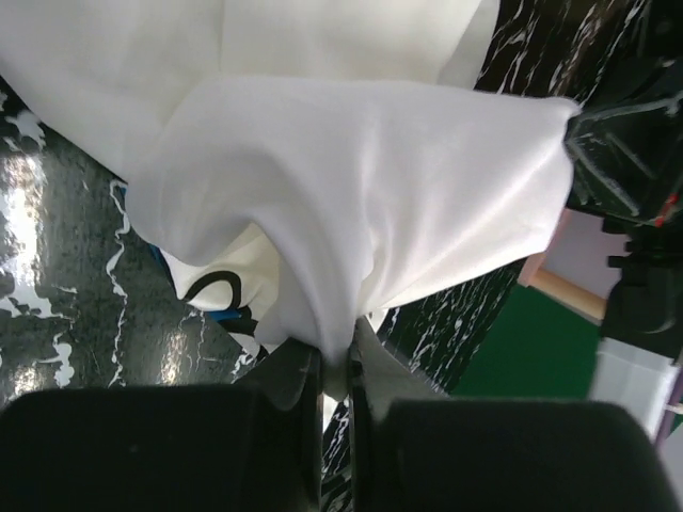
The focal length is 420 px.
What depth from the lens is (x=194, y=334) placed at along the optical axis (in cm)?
25.2

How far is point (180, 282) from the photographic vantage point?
8.48 inches

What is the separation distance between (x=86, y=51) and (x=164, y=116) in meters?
0.035

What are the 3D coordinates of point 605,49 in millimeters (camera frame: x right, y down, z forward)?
(295, -236, 462)

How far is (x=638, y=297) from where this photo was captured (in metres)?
0.321

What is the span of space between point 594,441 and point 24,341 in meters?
0.221

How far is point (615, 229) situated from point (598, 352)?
0.109 metres

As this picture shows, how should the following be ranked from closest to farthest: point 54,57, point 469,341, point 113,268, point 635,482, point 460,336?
point 635,482 < point 54,57 < point 113,268 < point 460,336 < point 469,341

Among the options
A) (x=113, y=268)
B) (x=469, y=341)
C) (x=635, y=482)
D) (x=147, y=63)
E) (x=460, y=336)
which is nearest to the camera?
(x=635, y=482)

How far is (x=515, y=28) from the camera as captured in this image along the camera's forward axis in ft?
1.051

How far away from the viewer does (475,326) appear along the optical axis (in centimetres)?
69.7

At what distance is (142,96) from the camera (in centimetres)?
16.6

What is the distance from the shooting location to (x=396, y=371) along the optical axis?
8.7cm

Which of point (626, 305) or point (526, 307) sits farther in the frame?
point (526, 307)

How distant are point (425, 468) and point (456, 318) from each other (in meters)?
0.588

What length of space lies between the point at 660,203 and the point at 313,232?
0.729ft

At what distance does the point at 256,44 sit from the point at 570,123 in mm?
157

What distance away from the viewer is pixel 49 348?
0.192m

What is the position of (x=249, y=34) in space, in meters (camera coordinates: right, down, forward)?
(-0.041, -0.098, 0.180)

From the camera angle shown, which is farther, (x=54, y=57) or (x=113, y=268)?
(x=113, y=268)

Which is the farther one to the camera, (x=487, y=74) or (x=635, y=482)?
(x=487, y=74)

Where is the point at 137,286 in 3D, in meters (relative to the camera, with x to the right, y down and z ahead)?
(-0.103, 0.013, 0.207)

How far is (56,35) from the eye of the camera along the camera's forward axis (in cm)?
13.6
